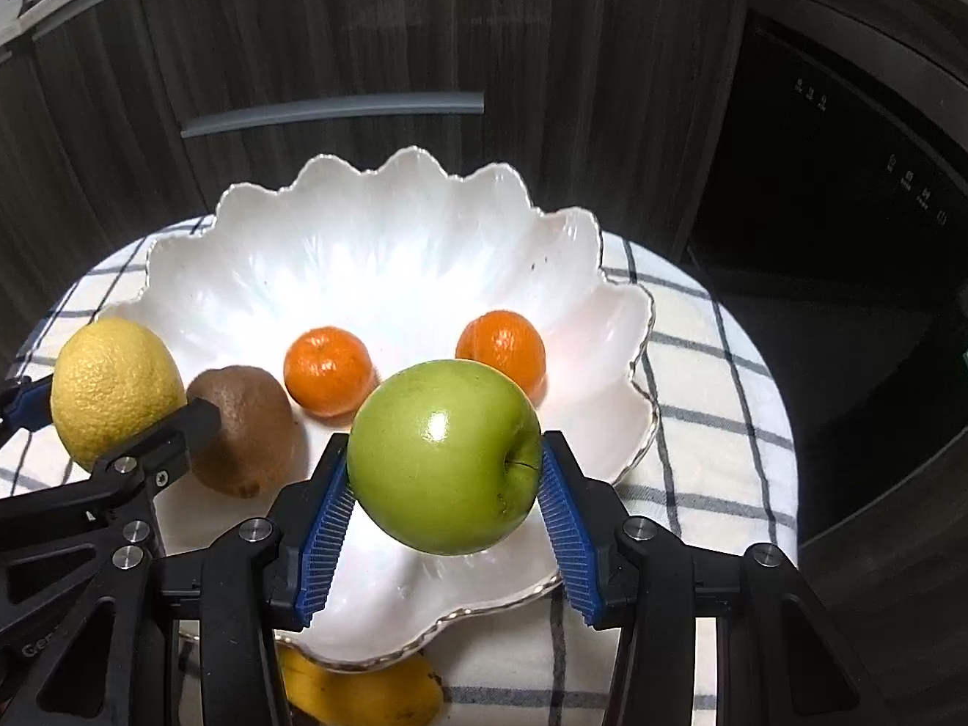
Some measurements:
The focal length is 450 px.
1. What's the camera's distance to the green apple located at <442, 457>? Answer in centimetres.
8.7
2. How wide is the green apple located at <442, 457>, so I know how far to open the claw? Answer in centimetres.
4.5
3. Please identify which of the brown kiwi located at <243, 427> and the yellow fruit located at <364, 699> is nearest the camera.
yellow fruit
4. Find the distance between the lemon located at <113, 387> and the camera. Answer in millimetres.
113
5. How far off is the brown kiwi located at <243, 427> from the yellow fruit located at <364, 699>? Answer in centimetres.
12.3
